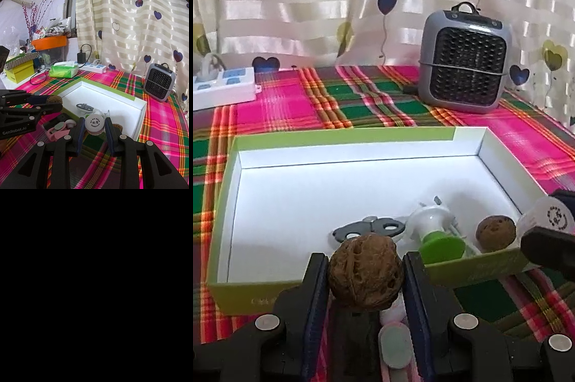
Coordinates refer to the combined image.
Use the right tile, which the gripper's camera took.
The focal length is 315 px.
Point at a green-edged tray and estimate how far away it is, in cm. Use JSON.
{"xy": [242, 297], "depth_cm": 15.0}
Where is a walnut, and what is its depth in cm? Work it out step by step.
Position in the image: (365, 275)
Endpoints: (328, 271), (402, 271)
Span in the image = 402 − 328 = 74 px
Real span ≈ 2.6 cm
Distance from the camera = focal length × real span / span in the image = 315 × 2.6 / 74 = 11.1 cm
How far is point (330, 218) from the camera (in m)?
0.234
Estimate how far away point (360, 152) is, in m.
0.285
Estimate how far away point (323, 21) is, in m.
0.456
